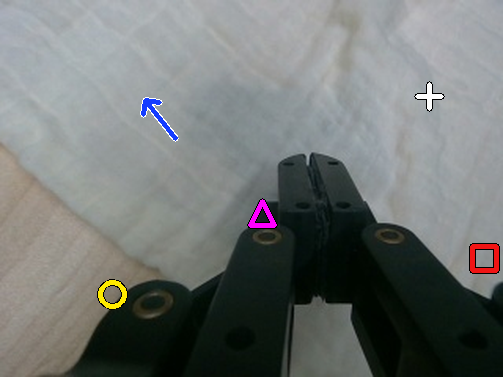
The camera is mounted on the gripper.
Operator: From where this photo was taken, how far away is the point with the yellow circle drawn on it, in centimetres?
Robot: 10.4 cm
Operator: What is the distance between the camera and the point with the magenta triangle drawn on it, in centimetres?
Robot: 9.2 cm
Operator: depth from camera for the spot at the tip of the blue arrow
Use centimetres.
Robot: 12.0 cm
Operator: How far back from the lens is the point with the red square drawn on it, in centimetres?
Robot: 11.1 cm
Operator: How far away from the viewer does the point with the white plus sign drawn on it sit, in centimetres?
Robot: 12.7 cm
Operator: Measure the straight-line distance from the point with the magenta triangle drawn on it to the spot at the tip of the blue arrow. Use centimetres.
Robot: 6.0 cm
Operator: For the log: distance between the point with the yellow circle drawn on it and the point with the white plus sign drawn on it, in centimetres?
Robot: 13.1 cm
